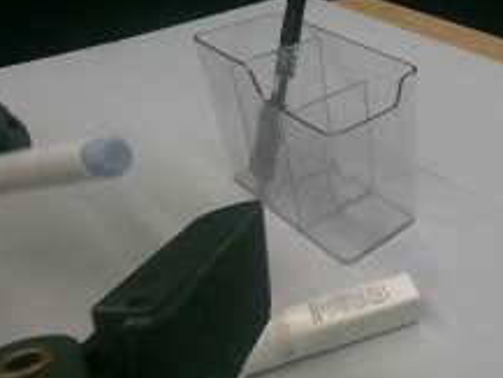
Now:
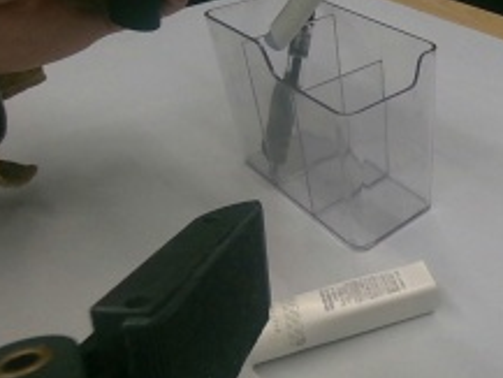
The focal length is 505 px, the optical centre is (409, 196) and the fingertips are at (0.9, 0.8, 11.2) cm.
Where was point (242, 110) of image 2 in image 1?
[230, 129]
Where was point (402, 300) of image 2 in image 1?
[387, 311]
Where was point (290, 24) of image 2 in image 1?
[276, 47]
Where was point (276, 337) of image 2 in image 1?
[267, 349]
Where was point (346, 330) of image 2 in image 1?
[333, 341]
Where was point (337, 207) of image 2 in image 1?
[324, 222]
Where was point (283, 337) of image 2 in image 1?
[273, 349]
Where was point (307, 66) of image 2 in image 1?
[293, 87]
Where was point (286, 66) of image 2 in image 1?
[273, 87]
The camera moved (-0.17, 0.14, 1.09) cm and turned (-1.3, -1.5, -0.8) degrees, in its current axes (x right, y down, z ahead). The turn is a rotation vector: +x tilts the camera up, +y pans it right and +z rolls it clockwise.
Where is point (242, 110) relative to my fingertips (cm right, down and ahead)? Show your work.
Same point in image 1: (230, 129)
Lens distortion: small
Corrected for the turn = (230, 129) rotated by (1.3, 1.5, 0.8) degrees = (245, 116)
Shift in y = 116 - 110 = 6 px, too small to triangulate
Depth: about 30.1 cm
Right of the camera = (x - centre x) * depth / focal length = (242 - 409) * 30.1 / 505 = -10.0 cm
Down from the camera = (y - centre y) * depth / focal length = (110 - 196) * 30.1 / 505 = -5.1 cm
From the fingertips = (right, down, depth) - fingertips = (-10.0, -5.1, 30.1) - (0.9, 0.8, 11.2) = (-10.9, -5.9, 18.9) cm
Would the fingertips close on that exact spot? no
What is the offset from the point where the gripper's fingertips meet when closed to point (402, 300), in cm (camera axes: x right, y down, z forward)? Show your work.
Same point in image 1: (387, 311)
Lens distortion: small
Corrected for the turn = (387, 311) rotated by (1.3, 1.5, 0.8) degrees = (399, 299)
Shift in x = 399 - 402 = -3 px, too small to triangulate
Depth: about 22.9 cm
Right of the camera = (x - centre x) * depth / focal length = (402 - 409) * 22.9 / 505 = -0.3 cm
Down from the camera = (y - centre y) * depth / focal length = (300 - 196) * 22.9 / 505 = 4.7 cm
From the fingertips = (right, down, depth) - fingertips = (-0.3, 4.7, 22.9) - (0.9, 0.8, 11.2) = (-1.2, 3.9, 11.7) cm
Would the fingertips close on that exact spot? no
